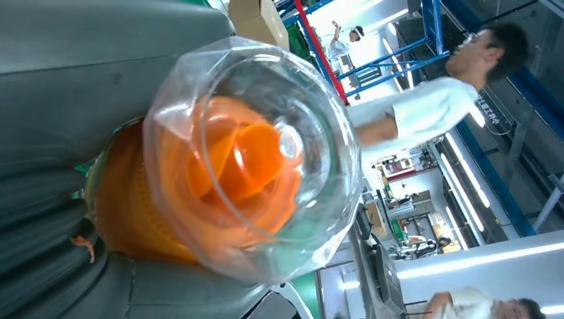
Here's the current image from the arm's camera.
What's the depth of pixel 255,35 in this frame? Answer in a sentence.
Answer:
Seen from the camera, pixel 255,35 lies at a depth of 89.2 centimetres.
